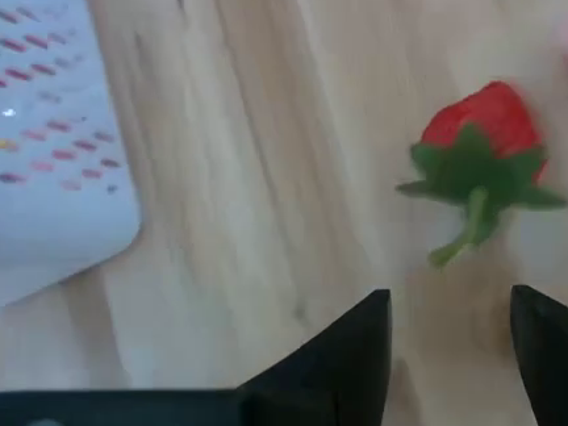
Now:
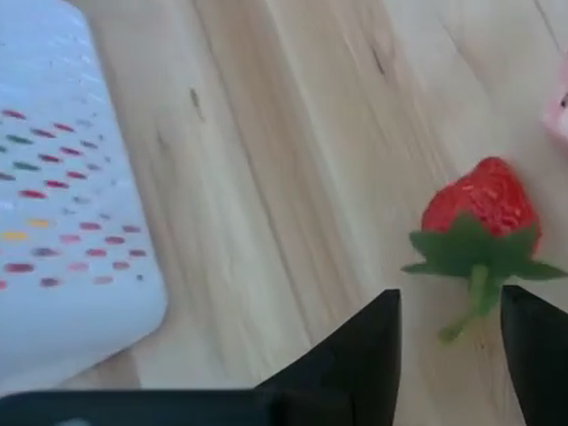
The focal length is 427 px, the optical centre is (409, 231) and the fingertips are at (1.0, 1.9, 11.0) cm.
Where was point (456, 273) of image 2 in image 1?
[453, 195]
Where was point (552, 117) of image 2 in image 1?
out of view
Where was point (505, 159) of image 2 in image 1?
[513, 85]
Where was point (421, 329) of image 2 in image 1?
[410, 253]
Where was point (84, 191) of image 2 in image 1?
[51, 87]
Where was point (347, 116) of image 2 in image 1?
[347, 31]
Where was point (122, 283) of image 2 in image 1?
[91, 192]
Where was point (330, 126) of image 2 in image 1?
[328, 41]
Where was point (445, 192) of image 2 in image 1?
[448, 109]
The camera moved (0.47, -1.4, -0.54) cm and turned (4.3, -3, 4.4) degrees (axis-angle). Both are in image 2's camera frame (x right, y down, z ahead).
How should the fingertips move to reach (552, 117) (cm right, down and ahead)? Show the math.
Match in image 1: out of view, so can't triangulate
Depth ≈ 11.0 cm
Right of the camera = (x - centre x) * depth / focal length = (552 - 409) * 11.0 / 427 = 3.7 cm
Down from the camera = (y - centre y) * depth / focal length = (117 - 231) * 11.0 / 427 = -2.9 cm
Offset = (right, down, depth) - fingertips = (3.7, -2.9, 11.0) - (1.0, 1.9, 11.0) = (2.7, -4.8, 0.0) cm
Between the fingers? no
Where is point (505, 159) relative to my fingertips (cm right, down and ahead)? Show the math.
Match in image 1: (513, 85)
Lens distortion: small
With the camera's turn undone = (513, 85) rotated by (-4.3, 3, -4.4) degrees = (524, 110)
Shift in y = 110 - 159 = -49 px
Pixels from centre = 110 - 231 = -121 px
Depth = (focal length * move down - pixels from centre * move ahead) / shift = (427 * (-1.4) - (-121) * (-0.54)) / (-49) = (-597.8 - 65.34) / (-49) = -663.14 / (-49) = 13.5 cm
Right of the camera = (x - centre x) * depth / focal length = (505 - 409) * 13.5 / 427 = 3.0 cm
Down from the camera = (y - centre y) * depth / focal length = (159 - 231) * 13.5 / 427 = -2.3 cm
Offset = (right, down, depth) - fingertips = (3.0, -2.3, 13.5) - (1.0, 1.9, 11.0) = (2.0, -4.2, 2.5) cm
Between the fingers? no
